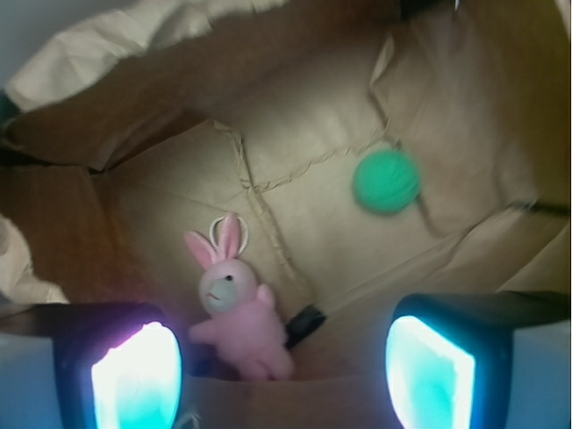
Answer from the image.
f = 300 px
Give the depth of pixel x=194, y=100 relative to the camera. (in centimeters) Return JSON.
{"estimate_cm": 20.0}
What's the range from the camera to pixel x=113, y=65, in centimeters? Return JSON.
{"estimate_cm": 9.0}
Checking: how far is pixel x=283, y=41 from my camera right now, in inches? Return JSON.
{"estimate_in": 7.5}
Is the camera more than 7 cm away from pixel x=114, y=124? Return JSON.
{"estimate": true}
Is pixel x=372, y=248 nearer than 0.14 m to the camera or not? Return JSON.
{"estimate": false}
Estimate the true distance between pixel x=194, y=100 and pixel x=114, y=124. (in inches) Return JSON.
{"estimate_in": 2.2}
